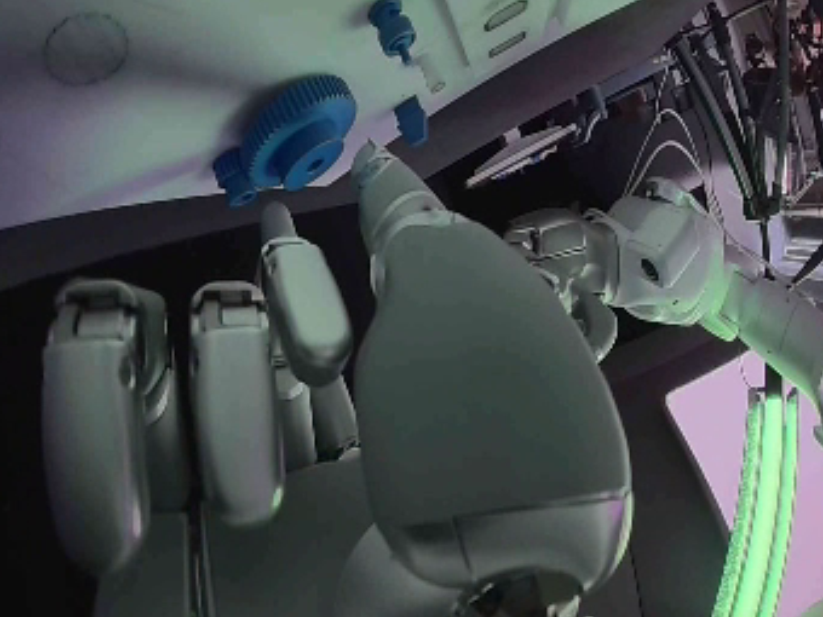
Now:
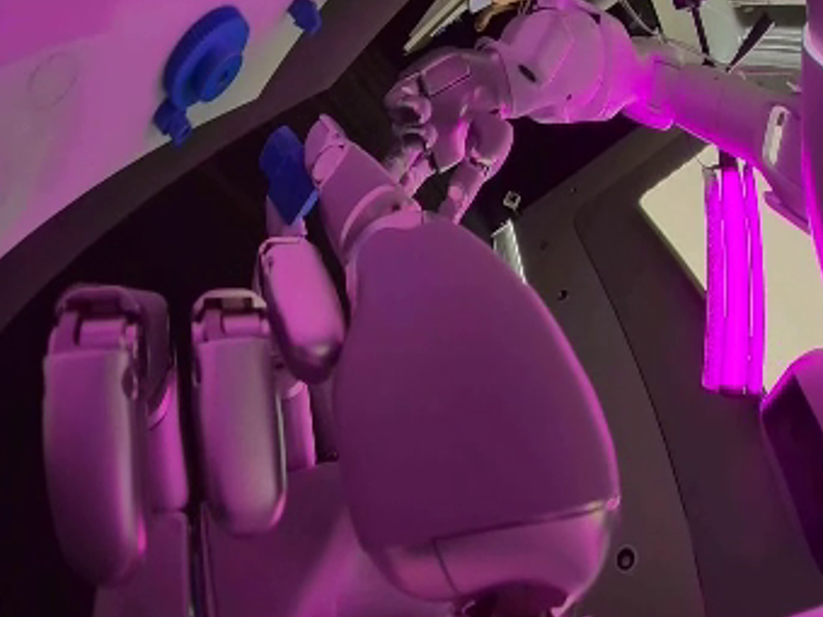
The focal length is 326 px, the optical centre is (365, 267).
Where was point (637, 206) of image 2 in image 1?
[663, 404]
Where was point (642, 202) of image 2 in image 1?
[668, 400]
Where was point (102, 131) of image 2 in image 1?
[143, 152]
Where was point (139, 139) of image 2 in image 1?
[187, 177]
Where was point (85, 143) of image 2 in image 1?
[118, 156]
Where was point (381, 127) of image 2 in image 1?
hidden
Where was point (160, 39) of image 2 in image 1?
[248, 74]
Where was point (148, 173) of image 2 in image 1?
[189, 216]
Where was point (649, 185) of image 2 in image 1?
[679, 382]
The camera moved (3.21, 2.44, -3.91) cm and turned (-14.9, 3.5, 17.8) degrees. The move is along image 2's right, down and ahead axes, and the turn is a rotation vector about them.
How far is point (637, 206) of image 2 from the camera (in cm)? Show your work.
Same point in image 1: (663, 404)
Lens distortion: too large to triangulate
Depth by eye ≈ 190.7 cm
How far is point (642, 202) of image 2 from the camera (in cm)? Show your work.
Same point in image 1: (668, 400)
Lens distortion: too large to triangulate
Depth by eye ≈ 189.4 cm
